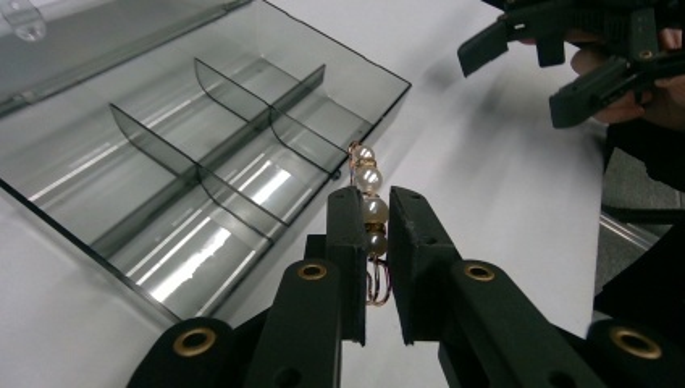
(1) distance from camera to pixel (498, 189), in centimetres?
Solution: 24.9 centimetres
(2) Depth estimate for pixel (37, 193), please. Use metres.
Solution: 0.173 metres
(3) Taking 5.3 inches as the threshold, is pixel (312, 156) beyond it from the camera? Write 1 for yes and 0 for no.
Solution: 1
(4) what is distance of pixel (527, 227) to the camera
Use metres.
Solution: 0.236 metres
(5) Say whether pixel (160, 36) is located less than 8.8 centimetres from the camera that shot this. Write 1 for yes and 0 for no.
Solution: 0
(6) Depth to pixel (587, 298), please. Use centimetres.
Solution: 21.5 centimetres
